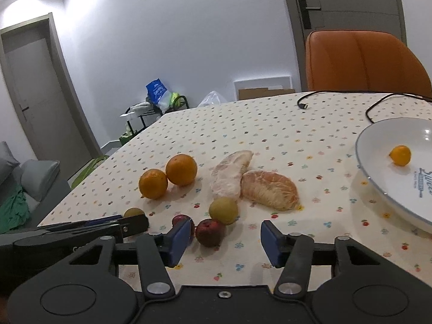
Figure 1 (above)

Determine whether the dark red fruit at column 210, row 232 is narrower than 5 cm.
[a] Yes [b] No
a

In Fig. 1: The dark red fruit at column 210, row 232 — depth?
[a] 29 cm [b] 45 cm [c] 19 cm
c

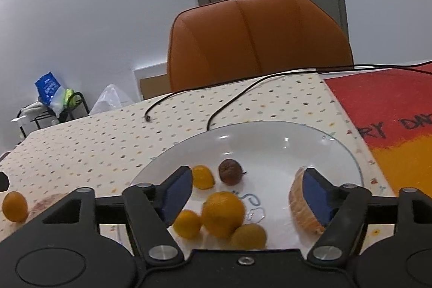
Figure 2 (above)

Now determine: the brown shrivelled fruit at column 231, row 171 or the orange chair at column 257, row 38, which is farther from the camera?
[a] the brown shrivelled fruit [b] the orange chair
b

